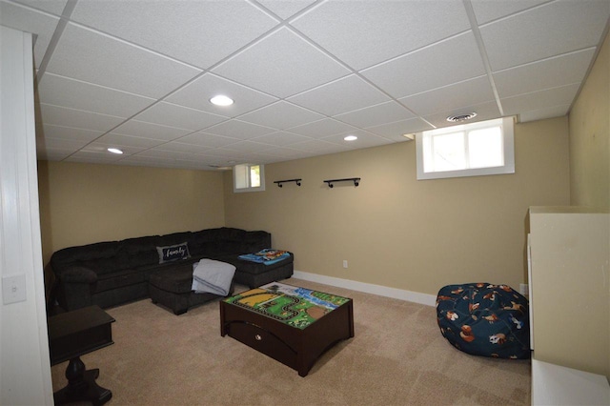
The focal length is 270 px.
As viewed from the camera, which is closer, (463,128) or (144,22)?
(144,22)

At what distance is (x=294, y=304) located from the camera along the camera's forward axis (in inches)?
114

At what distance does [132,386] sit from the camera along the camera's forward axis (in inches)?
88.1

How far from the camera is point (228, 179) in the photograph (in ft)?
21.8

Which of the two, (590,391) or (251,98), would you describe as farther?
(251,98)

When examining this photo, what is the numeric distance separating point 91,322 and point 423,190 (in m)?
3.81

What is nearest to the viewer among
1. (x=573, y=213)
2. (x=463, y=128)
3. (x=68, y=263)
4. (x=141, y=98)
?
(x=573, y=213)

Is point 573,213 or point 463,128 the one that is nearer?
point 573,213

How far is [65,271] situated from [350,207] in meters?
4.13

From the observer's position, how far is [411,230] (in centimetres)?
383

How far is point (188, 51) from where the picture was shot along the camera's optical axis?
4.55 feet

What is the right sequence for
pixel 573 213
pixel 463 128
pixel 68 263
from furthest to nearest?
pixel 68 263
pixel 463 128
pixel 573 213

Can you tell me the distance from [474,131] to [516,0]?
2609 mm

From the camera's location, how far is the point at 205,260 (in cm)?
414

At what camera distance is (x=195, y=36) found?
1263mm

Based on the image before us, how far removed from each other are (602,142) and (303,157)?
384cm

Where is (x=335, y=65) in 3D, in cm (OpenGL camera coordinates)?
(18, 81, -159)

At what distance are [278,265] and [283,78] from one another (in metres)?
3.74

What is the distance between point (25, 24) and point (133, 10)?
50 cm

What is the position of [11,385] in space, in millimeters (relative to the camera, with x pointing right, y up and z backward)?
(-1266, -789, -1161)

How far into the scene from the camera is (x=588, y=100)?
1.85 meters

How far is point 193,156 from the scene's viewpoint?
443cm

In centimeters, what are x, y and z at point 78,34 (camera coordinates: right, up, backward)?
(-103, 77, -123)
